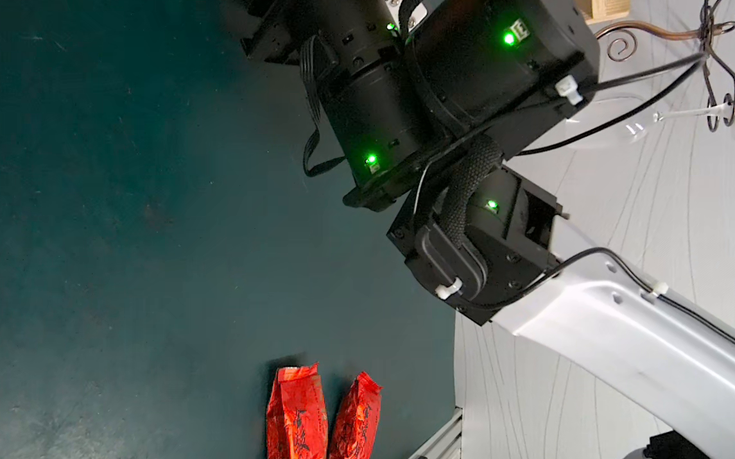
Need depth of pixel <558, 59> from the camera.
185 mm
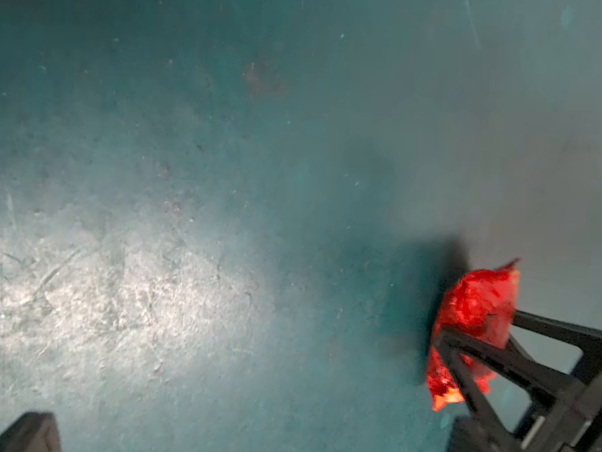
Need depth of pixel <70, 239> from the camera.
161 mm
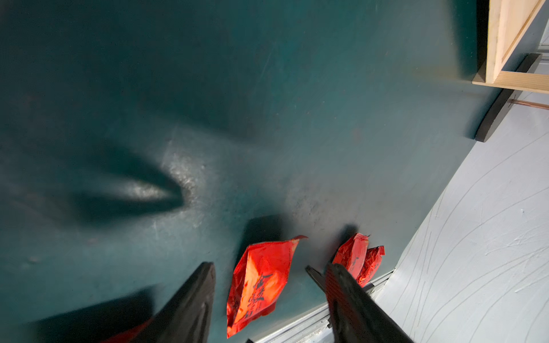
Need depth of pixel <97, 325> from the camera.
109 mm
